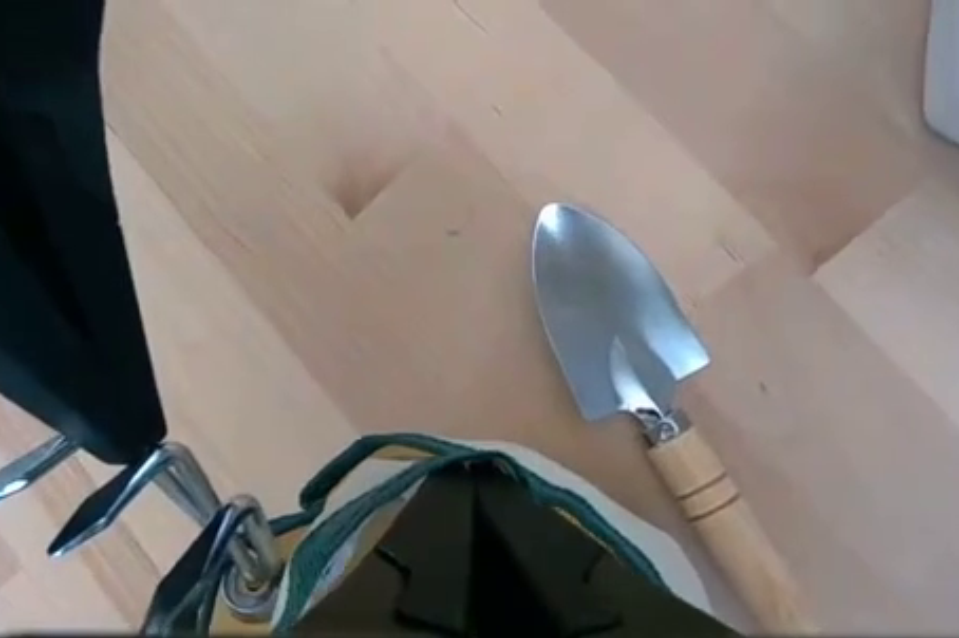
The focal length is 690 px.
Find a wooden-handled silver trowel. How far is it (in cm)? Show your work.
Location: (630, 349)
Edges: (561, 206), (750, 610)
Size in the image = sqrt((750 - 561)^2 + (610 - 206)^2) = 446 px
Physical size: about 13.6 cm
Depth = focal length * physical size / size in the image = 690 * 13.6 / 446 = 21.0 cm
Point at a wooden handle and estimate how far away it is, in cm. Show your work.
Location: (691, 467)
Edges: (712, 553), (757, 524)
Size in the image = sqrt((757 - 712)^2 + (553 - 524)^2) = 54 px
Physical size: about 1.5 cm
Depth = focal length * physical size / size in the image = 690 * 1.5 / 54 = 19.2 cm
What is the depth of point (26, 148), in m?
0.090
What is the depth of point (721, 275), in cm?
21.4
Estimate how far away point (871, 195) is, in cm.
20.5
